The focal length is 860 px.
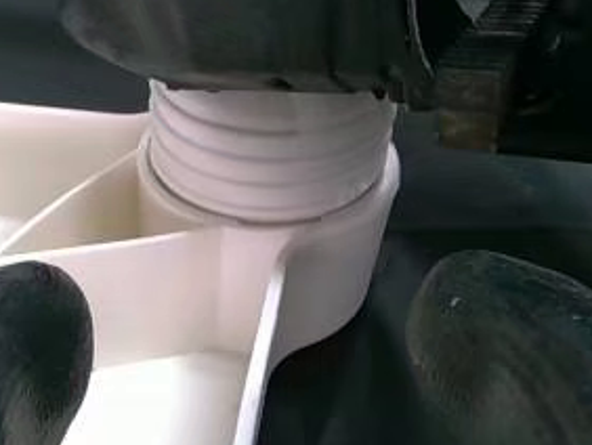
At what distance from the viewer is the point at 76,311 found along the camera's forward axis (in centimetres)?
9.0

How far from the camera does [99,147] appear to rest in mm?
189

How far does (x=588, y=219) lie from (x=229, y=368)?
0.105m

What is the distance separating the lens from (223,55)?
0.129 m

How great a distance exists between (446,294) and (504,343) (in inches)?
0.54

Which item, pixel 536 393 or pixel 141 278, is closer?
pixel 536 393

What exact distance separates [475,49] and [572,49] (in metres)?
0.014

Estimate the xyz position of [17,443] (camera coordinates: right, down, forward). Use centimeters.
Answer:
(-2.3, 1.9, 6.9)

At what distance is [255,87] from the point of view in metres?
0.134

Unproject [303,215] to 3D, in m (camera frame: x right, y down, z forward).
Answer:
(0.001, -0.001, 0.160)

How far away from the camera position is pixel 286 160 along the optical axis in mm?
154

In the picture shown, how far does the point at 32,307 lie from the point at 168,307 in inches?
3.23

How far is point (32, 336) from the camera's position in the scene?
3.06 inches

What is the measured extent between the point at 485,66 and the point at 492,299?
0.034 metres

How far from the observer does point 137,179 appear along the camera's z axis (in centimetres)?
17.0

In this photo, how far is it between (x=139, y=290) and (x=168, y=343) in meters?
0.015

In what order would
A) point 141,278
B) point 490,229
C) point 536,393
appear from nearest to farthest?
point 536,393 → point 141,278 → point 490,229

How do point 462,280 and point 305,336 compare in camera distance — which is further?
point 305,336

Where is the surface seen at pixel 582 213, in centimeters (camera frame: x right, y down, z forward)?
(7.1, -0.2, 22.5)

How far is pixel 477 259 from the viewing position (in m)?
0.096

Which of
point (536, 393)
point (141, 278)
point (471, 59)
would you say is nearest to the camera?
point (536, 393)

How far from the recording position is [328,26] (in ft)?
0.386
